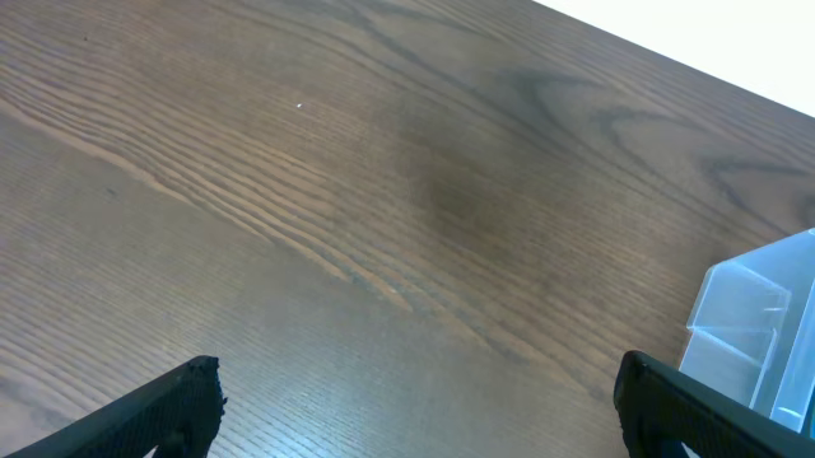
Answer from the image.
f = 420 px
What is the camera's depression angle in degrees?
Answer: 76
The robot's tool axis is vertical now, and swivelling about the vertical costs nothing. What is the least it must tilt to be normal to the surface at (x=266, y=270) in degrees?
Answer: 0
